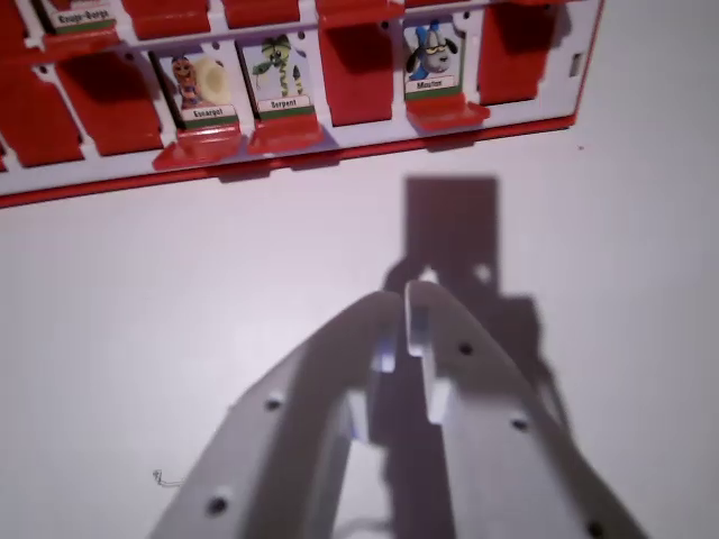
How far is the red guessing-game board at (336, 140) away from the surface at (476, 26)? Measure in cm. Answer: 7.1 cm.
In this picture, how far from the camera is the surface at (674, 336)? Measure in cm. Answer: 17.5 cm.
Can you tell if the red guessing-game board at (336, 140) is more than 7 cm away from the camera? (yes/no) Answer: Yes.
